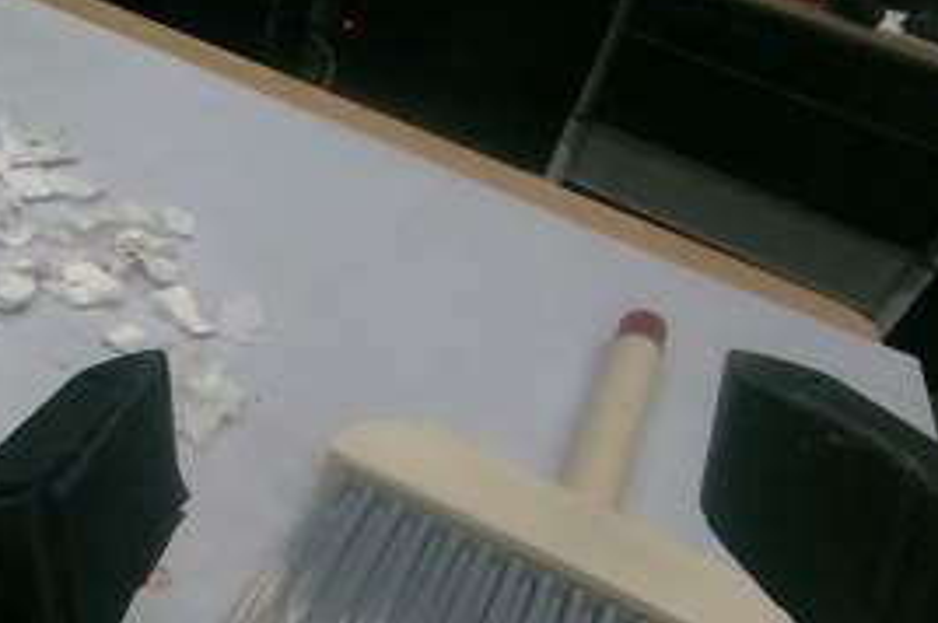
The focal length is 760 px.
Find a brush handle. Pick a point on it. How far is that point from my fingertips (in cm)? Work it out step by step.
Where the fingertips would meet: pixel (439, 432), depth ≈ 11.2 cm
Brush handle: pixel (614, 414), depth ≈ 30.3 cm
Ahead = object depth − fingertip depth = 30.3 − 11.2 = 19.1 cm
Right of the fingertips ≈ 8.5 cm
Down from the fingertips ≈ 0.7 cm
Total distance = √(ahead² + right² + down²) = √(19.1² + 8.5² + 0.7²) = 20.9 cm
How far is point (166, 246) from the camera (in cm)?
33.4
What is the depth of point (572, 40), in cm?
158.7
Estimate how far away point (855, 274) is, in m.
1.56
